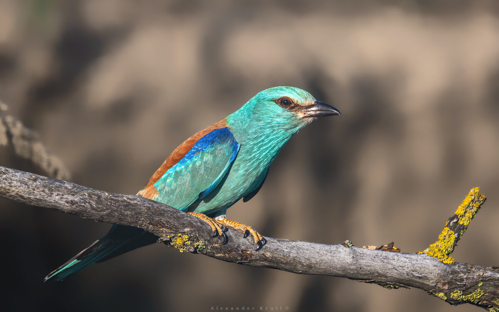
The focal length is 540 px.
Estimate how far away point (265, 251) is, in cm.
39.3
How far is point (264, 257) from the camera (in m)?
0.392
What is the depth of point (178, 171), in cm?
44.5
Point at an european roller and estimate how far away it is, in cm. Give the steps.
Position in the image: (214, 170)
Edges: (45, 278), (312, 97)
Span in the image = sqrt((312 - 45)^2 + (278 - 97)^2) = 323 px
Physical span: about 27.0 cm
Distance = focal length * physical span / span in the image = 540 * 27.0 / 323 = 45.1 cm
